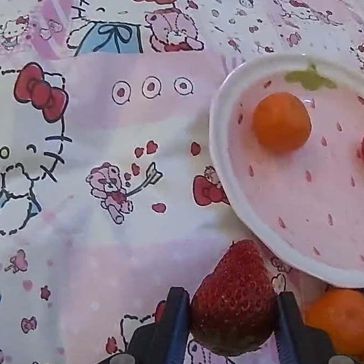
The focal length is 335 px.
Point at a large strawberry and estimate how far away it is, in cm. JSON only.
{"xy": [234, 296], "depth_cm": 10.7}
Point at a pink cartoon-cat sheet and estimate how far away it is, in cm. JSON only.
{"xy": [23, 172], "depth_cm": 18.0}
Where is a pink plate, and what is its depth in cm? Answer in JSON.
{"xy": [223, 172], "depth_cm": 20.0}
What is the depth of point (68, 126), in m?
0.196
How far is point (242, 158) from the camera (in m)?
0.229
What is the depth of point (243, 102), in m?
0.238
